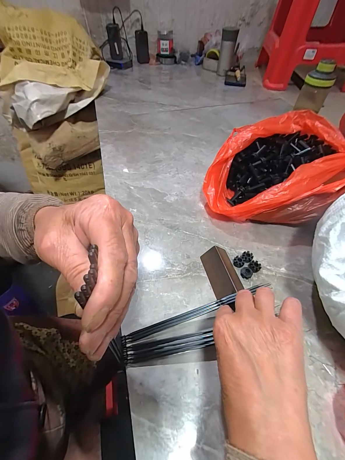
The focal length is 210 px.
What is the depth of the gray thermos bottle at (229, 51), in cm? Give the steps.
Opposite edges: (231, 26), (224, 76)
True span ≈ 23.7 cm
Span in pixels = √((231 - 224)² + (76 - 26)²) = 50 px
Depth = focal length · true span / span in pixels = 210 · 23.7 / 50 = 99.5 cm
